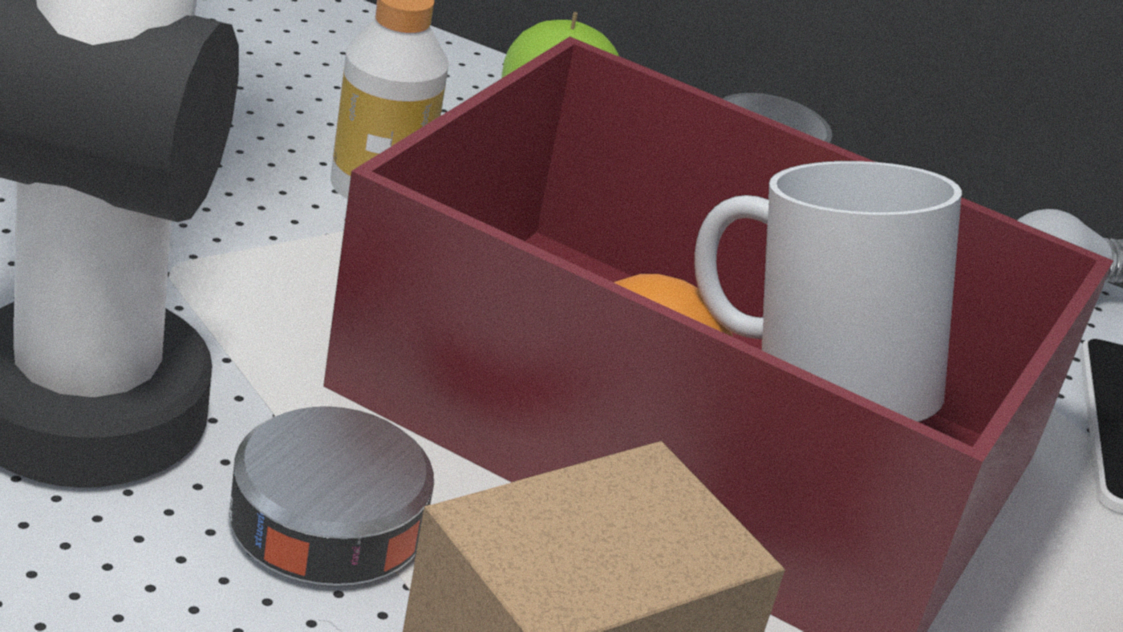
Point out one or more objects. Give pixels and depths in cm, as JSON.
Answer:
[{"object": "can", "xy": [330, 495], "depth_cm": 75.9}, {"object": "mug", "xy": [851, 277], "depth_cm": 76.7}]

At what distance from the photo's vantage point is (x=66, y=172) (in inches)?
28.14

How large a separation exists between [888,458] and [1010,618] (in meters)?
0.140

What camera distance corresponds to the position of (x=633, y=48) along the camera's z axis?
1.461 metres

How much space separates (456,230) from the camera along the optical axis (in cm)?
79.5

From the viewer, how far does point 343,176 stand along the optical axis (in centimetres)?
101.7

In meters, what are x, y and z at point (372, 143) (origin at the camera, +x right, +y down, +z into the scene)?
(-0.103, -0.093, 0.997)

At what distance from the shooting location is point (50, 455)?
30.43 inches

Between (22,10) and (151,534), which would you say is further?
(151,534)

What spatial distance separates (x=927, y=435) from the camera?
72.2cm

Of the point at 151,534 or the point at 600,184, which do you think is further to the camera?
the point at 600,184

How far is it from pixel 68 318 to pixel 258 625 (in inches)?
5.92

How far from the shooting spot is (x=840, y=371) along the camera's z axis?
0.782 meters

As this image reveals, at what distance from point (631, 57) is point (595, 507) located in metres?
0.823

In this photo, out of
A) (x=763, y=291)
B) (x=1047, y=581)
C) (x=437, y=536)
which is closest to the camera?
(x=437, y=536)

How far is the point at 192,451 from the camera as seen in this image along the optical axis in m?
0.821

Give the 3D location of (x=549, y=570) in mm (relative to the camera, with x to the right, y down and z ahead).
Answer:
(-4, 91, 658)

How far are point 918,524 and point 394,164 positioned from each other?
28.2 cm
